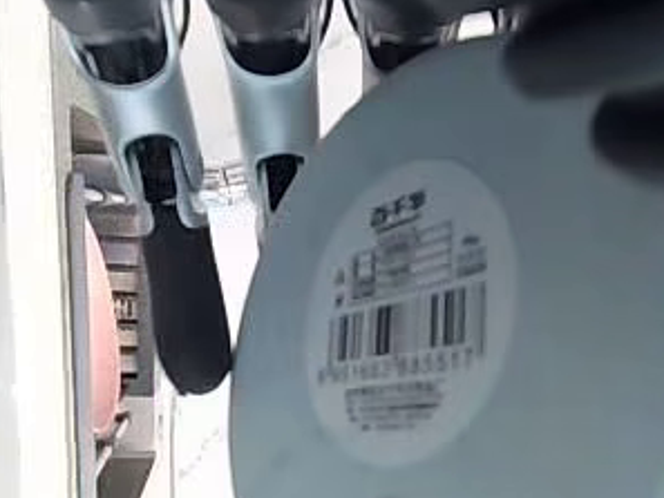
depth from camera for the spot at (x=457, y=90) I'd estimate 8 cm.
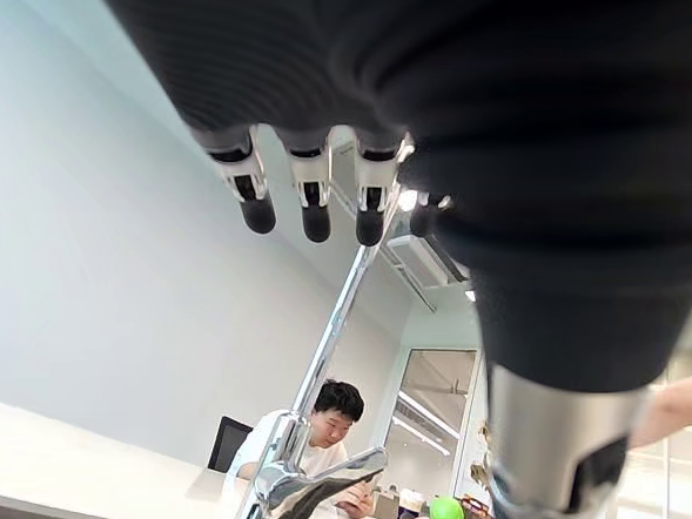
depth from camera for the spot at (x=269, y=98) I'd estimate 7 cm.
